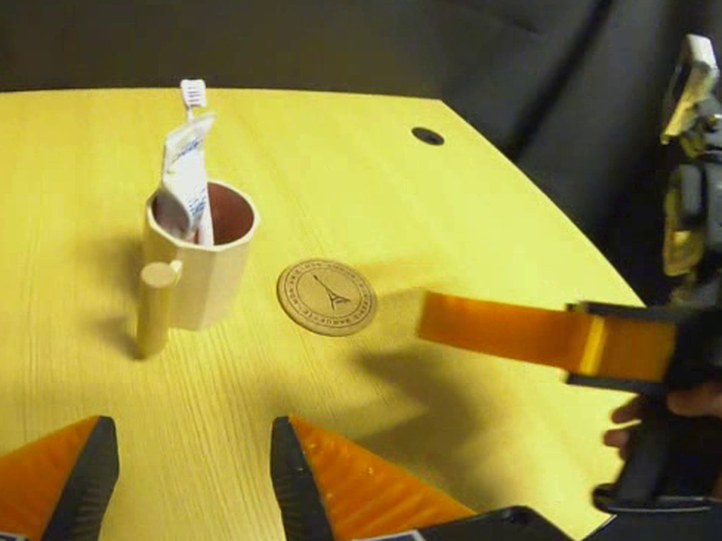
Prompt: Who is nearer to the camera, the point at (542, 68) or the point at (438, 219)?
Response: the point at (438, 219)

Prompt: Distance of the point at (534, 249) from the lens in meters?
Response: 0.590 m

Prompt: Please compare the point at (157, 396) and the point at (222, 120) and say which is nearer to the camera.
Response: the point at (157, 396)

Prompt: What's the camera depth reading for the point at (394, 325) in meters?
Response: 0.416 m

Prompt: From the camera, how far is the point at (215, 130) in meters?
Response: 0.524 m

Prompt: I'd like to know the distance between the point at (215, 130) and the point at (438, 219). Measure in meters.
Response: 0.294 m

